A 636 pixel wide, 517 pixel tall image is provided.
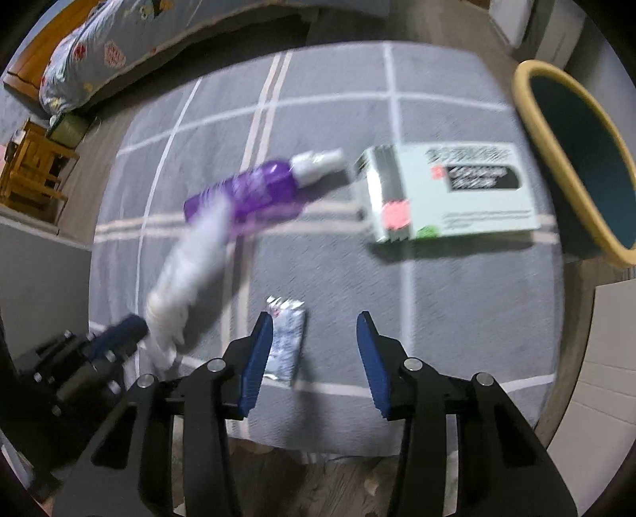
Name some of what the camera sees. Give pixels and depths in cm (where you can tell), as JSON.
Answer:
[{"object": "purple bottle", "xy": [254, 191], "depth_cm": 16.7}, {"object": "pale green box", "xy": [449, 191], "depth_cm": 13.9}, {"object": "grey checked cloth", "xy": [457, 318], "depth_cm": 14.2}, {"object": "small foil packet", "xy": [284, 342], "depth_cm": 16.5}, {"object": "bin", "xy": [533, 131]}]

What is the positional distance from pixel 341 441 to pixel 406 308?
0.360 feet

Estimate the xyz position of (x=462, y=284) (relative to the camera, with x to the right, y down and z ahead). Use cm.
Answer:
(10.2, 1.7, 14.5)

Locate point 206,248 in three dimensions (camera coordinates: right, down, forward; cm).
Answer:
(-7.7, -0.9, 16.4)

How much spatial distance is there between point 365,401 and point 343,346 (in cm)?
4.4

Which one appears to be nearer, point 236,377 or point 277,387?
point 236,377

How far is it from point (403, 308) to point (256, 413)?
0.136m

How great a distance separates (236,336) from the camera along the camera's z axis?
17.6 cm

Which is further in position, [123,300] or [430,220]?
[123,300]

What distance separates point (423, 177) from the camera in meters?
0.146

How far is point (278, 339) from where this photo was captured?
0.163 m

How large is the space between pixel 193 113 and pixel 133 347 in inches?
10.45

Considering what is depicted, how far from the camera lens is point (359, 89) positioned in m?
0.192

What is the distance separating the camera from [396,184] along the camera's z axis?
0.150 m

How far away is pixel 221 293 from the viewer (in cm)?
18.5

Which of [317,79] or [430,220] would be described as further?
[317,79]

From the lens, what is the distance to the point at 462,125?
0.163m

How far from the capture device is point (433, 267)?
153 mm
